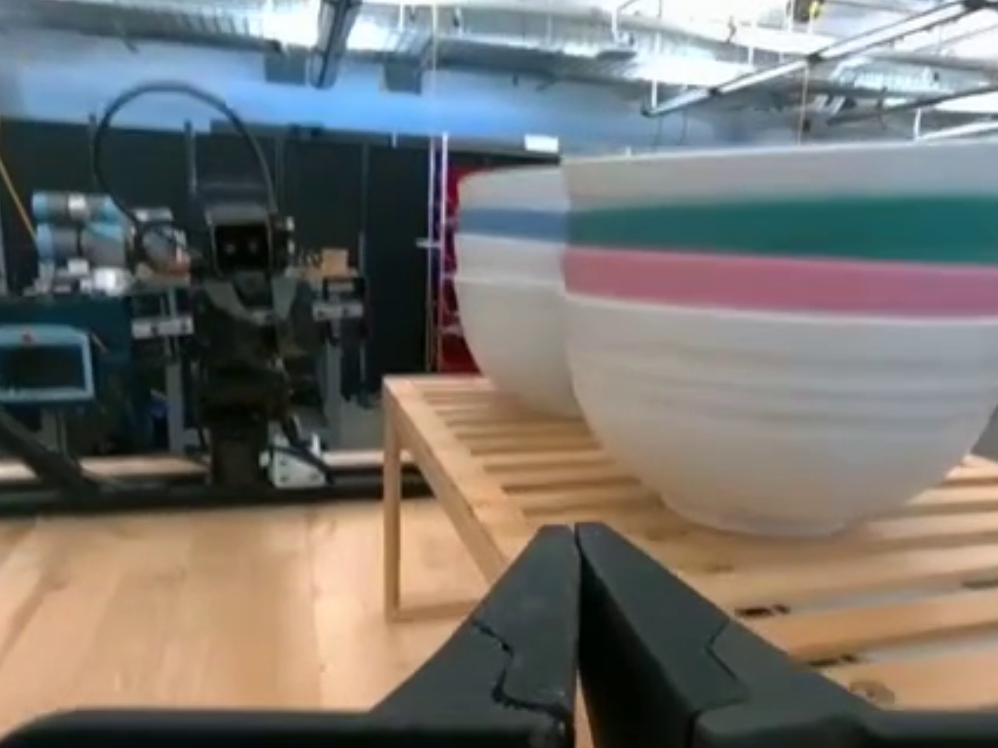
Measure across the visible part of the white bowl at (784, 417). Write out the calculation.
Real size ≈ 11.1 cm
Edge pixels: (585, 412), (982, 429)
Size in pixels = √((982 - 585)² + (429 - 412)²) = 397 px
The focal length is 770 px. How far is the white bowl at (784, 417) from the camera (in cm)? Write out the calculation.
Distance = focal length × real size / size in pixels = 770 × 11.1 / 397 = 21.5 cm
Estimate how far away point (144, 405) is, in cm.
275.6
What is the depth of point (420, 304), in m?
4.67
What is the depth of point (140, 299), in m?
0.57
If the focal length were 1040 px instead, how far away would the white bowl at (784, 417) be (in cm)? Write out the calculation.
Distance = focal length × real size / size in pixels = 1040 × 11.1 / 397 = 29.1 cm
